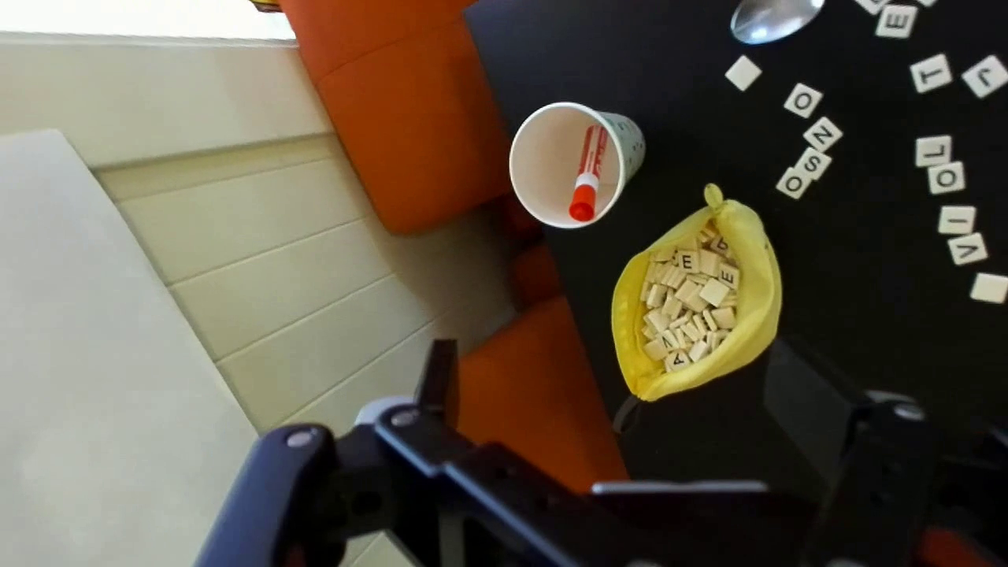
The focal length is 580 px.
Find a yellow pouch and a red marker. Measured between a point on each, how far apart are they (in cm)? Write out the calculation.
Yellow pouch: pixel (652, 383), depth ≈ 50.1 cm
Red marker: pixel (593, 142), depth ≈ 45.6 cm
Gap across the image ≈ 20.6 cm
Depth gap = 50.1 − 45.6 = 4.5 cm
Distance = √(gap across the image² + depth gap²) = √(20.6² + 4.5²) = 21.1 cm
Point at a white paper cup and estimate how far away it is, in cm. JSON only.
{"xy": [547, 142], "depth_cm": 45.8}
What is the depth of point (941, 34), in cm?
38.2
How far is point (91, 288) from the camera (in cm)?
46.3
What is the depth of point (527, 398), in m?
0.759
